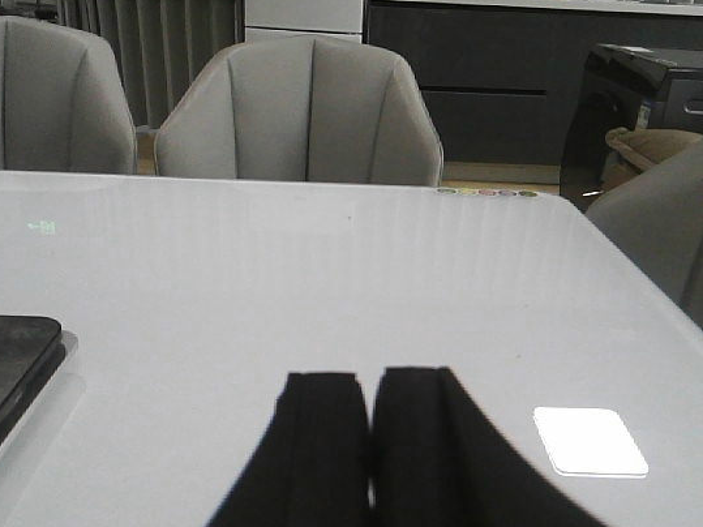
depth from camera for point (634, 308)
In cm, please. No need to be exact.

approx. 59 cm

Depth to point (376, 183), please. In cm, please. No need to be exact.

approx. 113 cm

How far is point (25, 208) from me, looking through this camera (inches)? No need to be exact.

approx. 29 in

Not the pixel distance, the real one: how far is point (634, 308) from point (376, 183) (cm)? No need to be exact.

approx. 61 cm

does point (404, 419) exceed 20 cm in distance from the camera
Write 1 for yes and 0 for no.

0

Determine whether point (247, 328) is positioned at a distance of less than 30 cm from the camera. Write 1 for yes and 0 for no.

0

